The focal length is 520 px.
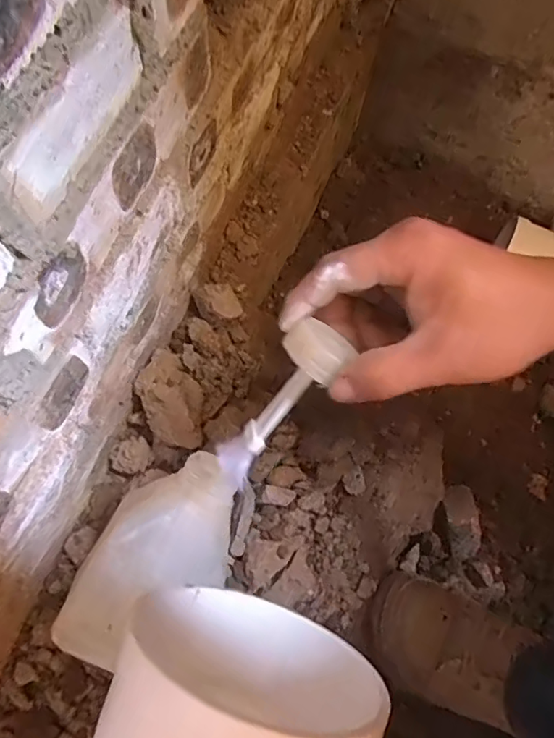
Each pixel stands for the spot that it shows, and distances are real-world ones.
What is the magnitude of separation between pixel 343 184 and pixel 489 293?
1.934 ft

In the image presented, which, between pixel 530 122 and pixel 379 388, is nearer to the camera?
pixel 379 388

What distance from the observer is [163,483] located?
0.38 metres

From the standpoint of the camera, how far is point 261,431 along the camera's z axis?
0.31m

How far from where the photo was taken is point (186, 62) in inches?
11.73

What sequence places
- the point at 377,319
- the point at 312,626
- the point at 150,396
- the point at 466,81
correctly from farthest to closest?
1. the point at 466,81
2. the point at 150,396
3. the point at 377,319
4. the point at 312,626

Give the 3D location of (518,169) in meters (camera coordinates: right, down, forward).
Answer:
(0.354, -0.292, 0.759)

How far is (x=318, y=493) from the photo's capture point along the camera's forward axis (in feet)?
1.51

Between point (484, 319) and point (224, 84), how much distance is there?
24.9 centimetres

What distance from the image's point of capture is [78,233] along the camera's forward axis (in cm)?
26.6

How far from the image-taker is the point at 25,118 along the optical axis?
198mm

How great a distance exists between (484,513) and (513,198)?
475 millimetres

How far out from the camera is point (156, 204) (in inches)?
13.33

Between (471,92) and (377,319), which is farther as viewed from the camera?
(471,92)

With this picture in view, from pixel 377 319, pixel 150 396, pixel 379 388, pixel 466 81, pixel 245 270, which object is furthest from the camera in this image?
pixel 466 81

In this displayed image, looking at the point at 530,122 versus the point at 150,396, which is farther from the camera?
the point at 530,122

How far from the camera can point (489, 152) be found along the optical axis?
0.75m

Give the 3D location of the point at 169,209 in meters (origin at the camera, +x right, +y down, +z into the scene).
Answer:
(-0.075, -0.111, 0.361)

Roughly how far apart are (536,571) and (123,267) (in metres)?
0.62

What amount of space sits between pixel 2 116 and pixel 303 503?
0.36 m

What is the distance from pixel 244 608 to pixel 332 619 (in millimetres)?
221

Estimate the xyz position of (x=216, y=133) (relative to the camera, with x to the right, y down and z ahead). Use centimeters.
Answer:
(-4.5, -17.7, 38.7)

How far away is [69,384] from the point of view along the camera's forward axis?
32.4 cm
